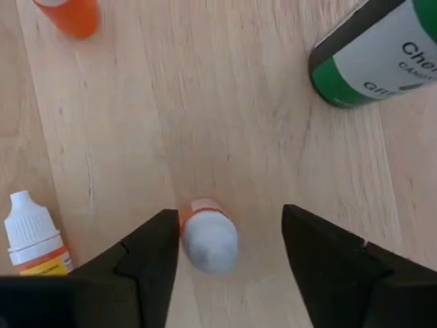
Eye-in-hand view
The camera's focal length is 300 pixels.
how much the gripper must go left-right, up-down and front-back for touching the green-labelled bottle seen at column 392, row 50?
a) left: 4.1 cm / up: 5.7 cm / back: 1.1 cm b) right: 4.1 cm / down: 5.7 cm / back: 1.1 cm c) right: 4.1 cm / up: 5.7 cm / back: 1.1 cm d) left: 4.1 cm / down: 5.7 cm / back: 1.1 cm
c)
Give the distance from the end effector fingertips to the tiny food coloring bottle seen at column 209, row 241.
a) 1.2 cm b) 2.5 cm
b)
